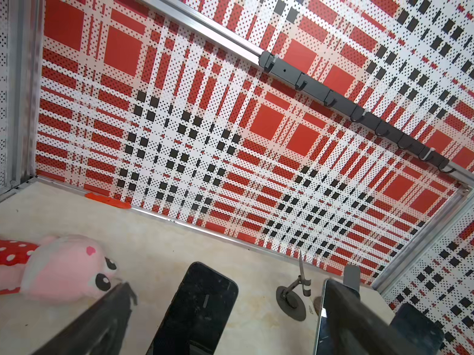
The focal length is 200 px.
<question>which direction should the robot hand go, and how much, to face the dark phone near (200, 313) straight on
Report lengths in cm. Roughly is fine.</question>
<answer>left by 3 cm; down by 16 cm</answer>
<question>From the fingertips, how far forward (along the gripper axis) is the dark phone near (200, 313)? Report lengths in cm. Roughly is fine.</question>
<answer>9 cm</answer>
